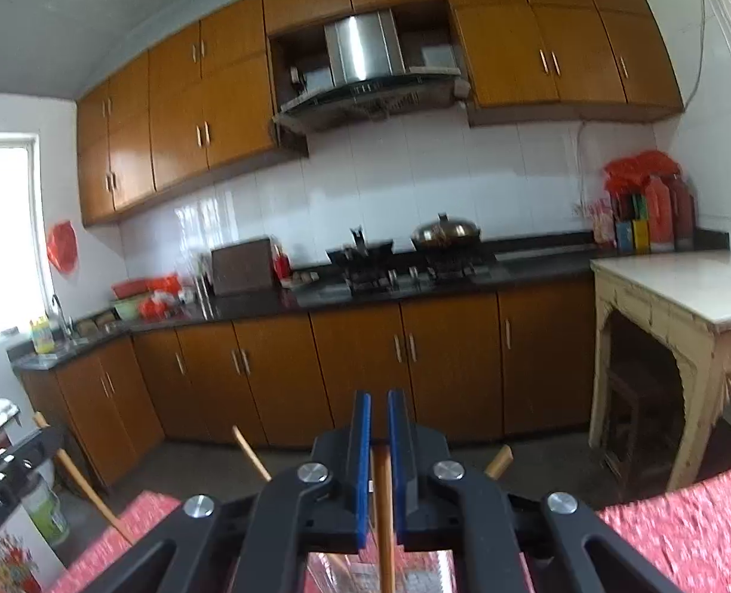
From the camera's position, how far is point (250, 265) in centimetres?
204.4

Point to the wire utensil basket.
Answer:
(362, 586)

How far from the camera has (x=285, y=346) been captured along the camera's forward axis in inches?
60.83

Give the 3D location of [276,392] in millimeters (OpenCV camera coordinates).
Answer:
(-409, 436, 1613)

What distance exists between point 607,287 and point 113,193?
2594 millimetres

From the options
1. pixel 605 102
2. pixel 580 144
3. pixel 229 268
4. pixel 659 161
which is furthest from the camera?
pixel 229 268

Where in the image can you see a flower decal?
(22, 565)

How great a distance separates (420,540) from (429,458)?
0.077 feet

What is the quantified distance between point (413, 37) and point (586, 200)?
4.241ft

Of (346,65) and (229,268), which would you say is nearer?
(346,65)

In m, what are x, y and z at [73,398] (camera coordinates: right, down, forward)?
(-1.426, 0.475, 1.314)

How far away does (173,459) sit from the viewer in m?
1.690

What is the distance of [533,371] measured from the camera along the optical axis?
135.3 centimetres

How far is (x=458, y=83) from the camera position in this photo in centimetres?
135.7

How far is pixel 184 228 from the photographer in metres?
2.183

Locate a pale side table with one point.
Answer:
(721,292)

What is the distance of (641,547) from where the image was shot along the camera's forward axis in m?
0.279

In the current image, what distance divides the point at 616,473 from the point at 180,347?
6.636 ft

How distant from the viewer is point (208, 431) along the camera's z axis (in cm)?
178.3
